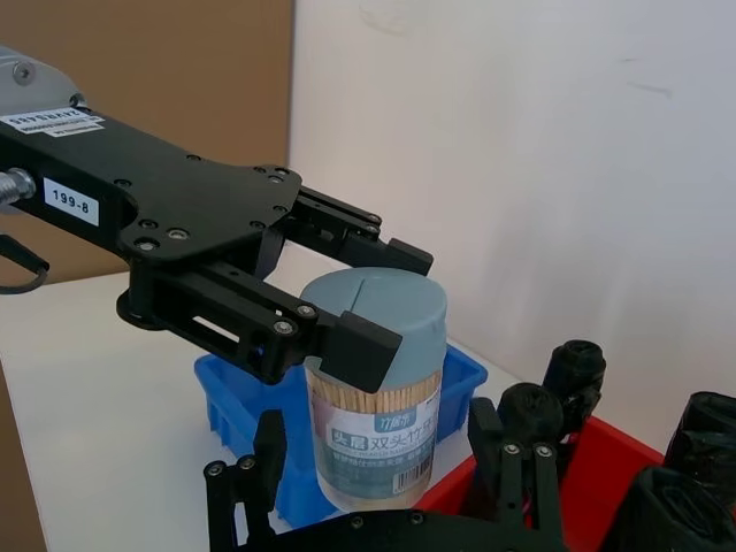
Q1. Give the depth of the spot at pixel <671, 71> relative to the camera. [mm]
A1. 398 mm

Q2. Of the spot at pixel <621, 142> and the spot at pixel <468, 154>, is the latter farther from the camera? Yes or no?
A2. yes

Q3. In terms of depth, which comes first from the camera: the spot at pixel <411, 129> or the spot at pixel <119, 139>?
A3. the spot at pixel <119, 139>

Q4. Camera distance of the spot at pixel <708, 110>? [mm]
A4. 383 mm

